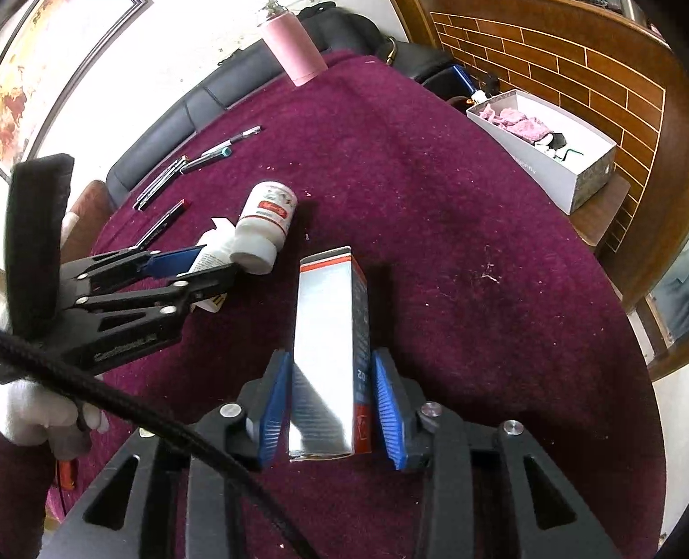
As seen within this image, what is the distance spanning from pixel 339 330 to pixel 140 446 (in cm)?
8.4

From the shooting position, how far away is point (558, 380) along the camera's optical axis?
0.283 feet

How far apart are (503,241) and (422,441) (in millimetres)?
107

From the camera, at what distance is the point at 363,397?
103 mm

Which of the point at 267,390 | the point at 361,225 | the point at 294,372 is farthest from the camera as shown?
the point at 361,225

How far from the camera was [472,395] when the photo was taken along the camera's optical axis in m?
0.101

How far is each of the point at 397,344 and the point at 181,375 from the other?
163 mm

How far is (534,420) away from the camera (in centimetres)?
8.3

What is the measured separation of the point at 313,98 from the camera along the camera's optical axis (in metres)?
0.341

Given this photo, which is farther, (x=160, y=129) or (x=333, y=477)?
(x=160, y=129)

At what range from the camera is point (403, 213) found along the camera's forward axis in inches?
6.53

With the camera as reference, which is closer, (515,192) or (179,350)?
(515,192)

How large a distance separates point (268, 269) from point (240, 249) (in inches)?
0.92

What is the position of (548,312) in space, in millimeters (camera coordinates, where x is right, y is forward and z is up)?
(93, 101, -14)

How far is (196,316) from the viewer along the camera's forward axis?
7.94 inches

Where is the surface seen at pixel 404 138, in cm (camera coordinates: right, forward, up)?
(4.9, 20.2, 11.4)

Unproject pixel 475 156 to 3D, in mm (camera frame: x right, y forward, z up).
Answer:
(89, 160, 83)

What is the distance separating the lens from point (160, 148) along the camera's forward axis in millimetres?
1205

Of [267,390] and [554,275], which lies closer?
[267,390]

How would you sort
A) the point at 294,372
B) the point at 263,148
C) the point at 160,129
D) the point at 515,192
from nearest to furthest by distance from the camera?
the point at 294,372 → the point at 515,192 → the point at 263,148 → the point at 160,129

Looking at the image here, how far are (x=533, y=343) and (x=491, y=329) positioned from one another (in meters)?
0.021

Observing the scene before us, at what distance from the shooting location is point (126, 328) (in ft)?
0.304

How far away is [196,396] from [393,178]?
0.206m
